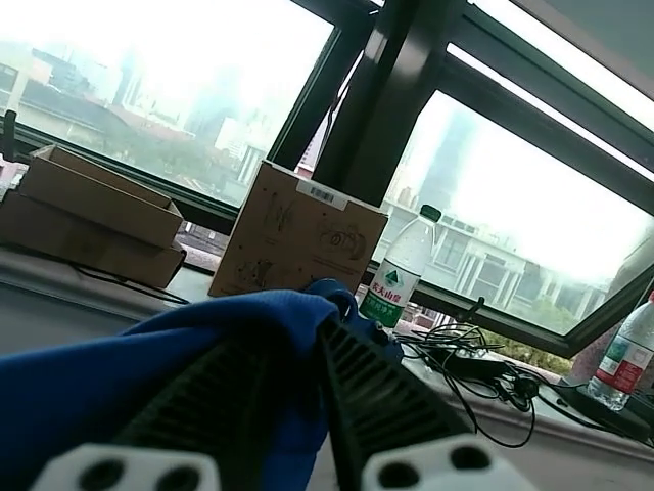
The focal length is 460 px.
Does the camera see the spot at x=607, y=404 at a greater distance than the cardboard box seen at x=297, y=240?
Yes.
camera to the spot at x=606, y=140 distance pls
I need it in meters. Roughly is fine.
Looks like 0.79 m.
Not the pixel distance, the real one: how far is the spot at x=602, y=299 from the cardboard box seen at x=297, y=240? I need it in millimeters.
Straight line: 829 mm.
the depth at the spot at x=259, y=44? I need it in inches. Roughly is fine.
The spot at x=259, y=44 sits about 30 in away.
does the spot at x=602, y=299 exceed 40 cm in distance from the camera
Yes.
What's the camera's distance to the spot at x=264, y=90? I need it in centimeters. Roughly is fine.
Approximately 79 cm.
